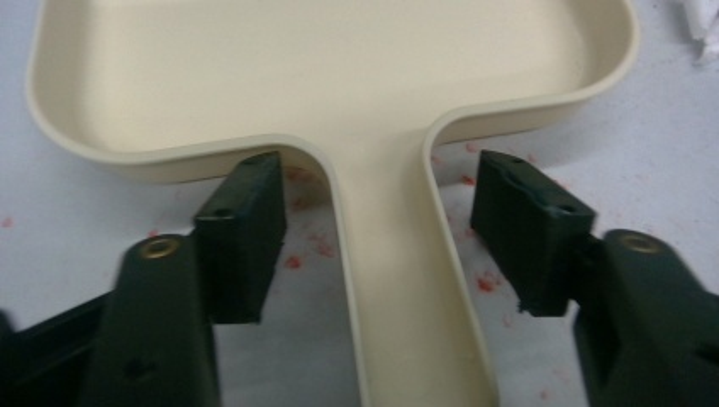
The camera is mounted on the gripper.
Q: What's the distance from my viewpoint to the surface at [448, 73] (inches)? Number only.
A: 4.5
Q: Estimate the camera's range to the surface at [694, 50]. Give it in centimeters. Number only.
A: 12.9
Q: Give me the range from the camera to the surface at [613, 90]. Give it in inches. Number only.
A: 4.8
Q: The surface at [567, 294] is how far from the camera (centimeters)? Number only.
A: 6.8
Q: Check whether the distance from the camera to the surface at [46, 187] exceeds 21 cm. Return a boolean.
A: false
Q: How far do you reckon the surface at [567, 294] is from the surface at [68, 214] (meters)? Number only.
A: 0.129
